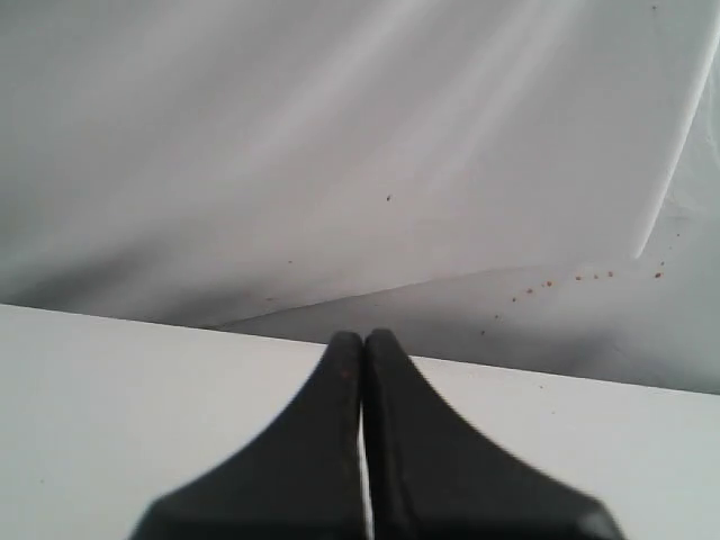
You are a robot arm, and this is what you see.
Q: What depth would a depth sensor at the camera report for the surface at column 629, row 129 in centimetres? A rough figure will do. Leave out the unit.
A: 72
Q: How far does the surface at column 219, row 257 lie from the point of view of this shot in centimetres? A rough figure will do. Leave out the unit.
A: 81
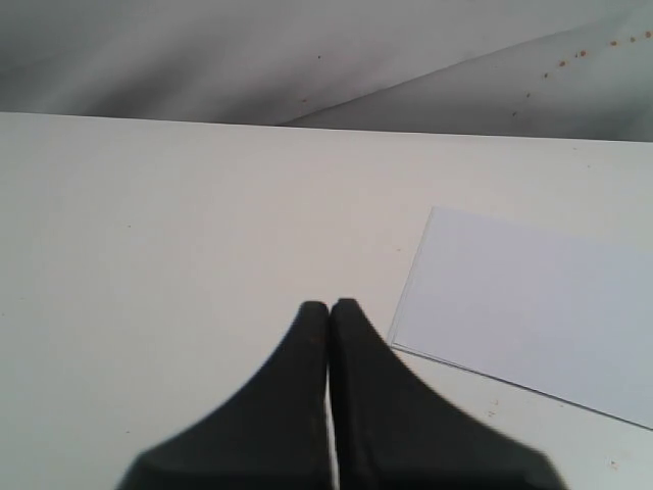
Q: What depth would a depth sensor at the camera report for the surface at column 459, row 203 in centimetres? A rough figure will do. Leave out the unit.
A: 56
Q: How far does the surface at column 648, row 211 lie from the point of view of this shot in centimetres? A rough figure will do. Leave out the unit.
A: 56
